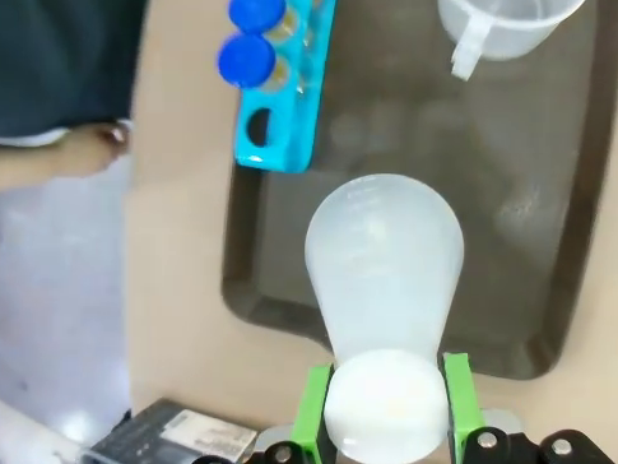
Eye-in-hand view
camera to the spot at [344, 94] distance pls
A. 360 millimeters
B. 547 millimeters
A.

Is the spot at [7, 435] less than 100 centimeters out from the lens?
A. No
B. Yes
A.

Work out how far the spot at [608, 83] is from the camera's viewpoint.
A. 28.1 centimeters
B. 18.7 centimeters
A.

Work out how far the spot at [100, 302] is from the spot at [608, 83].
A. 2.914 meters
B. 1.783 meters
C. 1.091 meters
B.

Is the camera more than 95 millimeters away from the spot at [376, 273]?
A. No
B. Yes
B.

